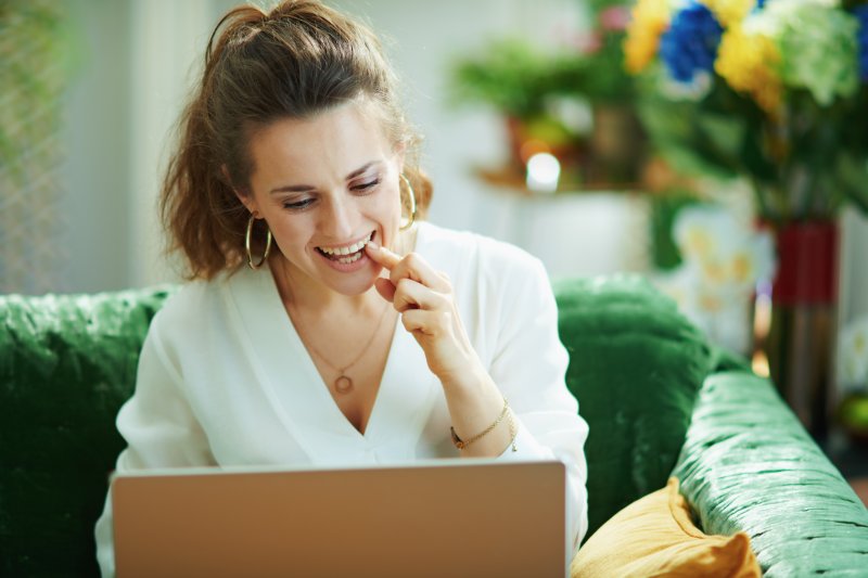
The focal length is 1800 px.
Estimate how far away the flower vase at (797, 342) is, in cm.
231.7
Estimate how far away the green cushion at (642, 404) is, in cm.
195.0
